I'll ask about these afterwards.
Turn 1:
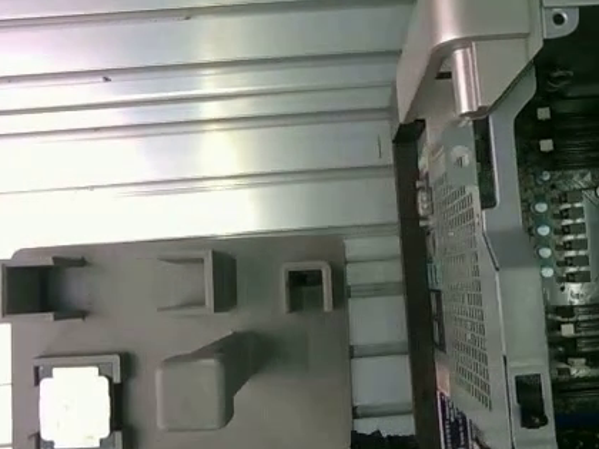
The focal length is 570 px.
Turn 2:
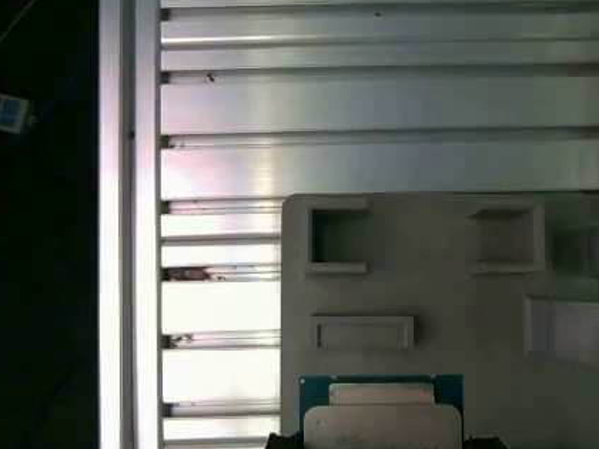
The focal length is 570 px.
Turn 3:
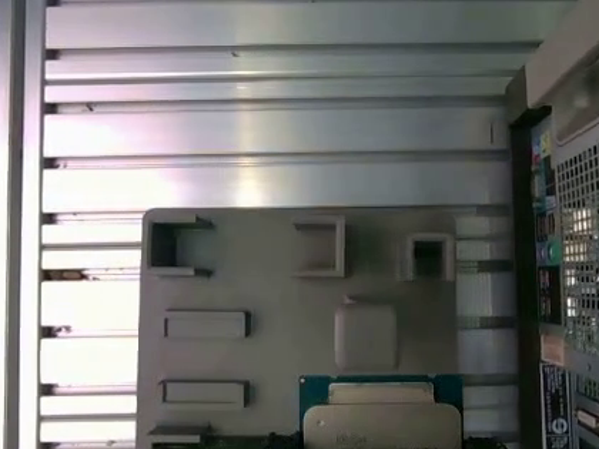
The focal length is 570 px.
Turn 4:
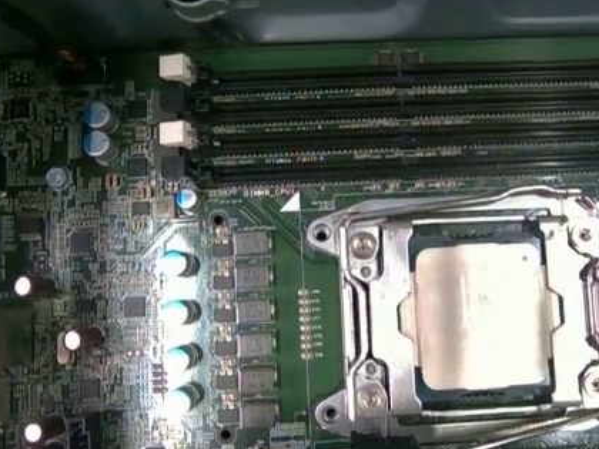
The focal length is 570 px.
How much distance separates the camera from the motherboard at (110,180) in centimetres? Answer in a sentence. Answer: The depth is 19 cm.
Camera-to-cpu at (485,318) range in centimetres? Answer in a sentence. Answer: The cpu at (485,318) sits about 17 cm away.
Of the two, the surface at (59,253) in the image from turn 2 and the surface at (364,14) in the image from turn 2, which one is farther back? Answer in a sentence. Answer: The farther one is the surface at (59,253) in the image from turn 2.
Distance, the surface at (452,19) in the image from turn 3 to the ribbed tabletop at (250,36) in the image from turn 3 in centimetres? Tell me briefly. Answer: approx 15 cm
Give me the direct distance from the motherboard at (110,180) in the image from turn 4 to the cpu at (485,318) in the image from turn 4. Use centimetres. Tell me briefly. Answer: Estimated: 13 cm.
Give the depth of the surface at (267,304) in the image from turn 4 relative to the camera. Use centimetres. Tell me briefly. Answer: About 17 cm from the camera.
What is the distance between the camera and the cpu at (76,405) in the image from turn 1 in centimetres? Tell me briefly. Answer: Close to 36 cm.
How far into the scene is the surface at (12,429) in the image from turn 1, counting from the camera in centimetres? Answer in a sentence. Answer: I'd say 37 cm.
